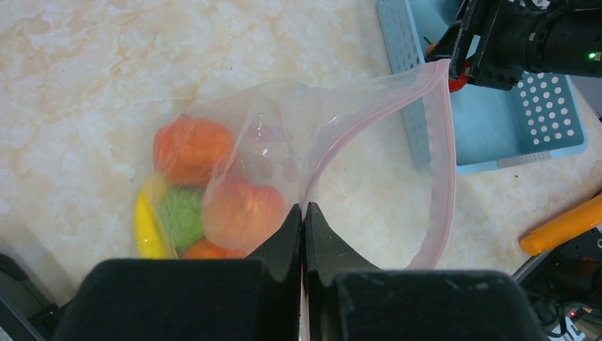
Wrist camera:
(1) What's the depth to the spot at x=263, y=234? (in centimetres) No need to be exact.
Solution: 34cm
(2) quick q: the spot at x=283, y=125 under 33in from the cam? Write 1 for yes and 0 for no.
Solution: 1
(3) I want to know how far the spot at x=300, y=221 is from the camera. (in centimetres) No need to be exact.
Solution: 12cm
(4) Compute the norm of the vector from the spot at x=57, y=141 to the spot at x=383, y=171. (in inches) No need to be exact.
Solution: 16in
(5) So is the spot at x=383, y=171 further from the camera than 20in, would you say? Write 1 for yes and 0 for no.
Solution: 0
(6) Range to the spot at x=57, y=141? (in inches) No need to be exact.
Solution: 14in
